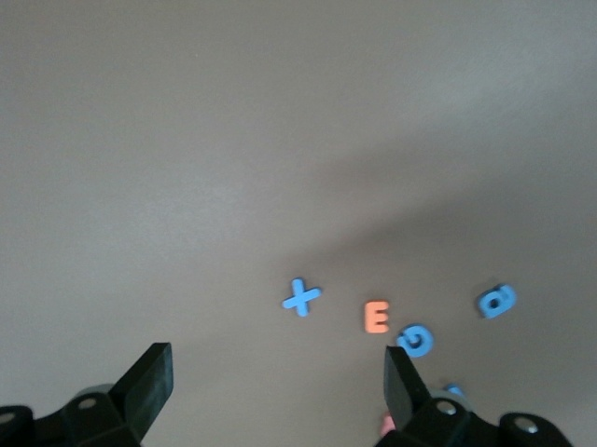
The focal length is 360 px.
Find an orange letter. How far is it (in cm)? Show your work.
Pixel: (376, 318)
Edge pixels: (376, 301), (376, 332)
Size in the image = 332 − 301 = 31 px
True size ≈ 3.2 cm
Depth = focal length × true size ÷ size in the image = 360 × 3.2 ÷ 31 = 37.2 cm
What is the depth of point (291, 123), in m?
0.345
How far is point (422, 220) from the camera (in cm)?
35.2
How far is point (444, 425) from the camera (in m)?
0.097
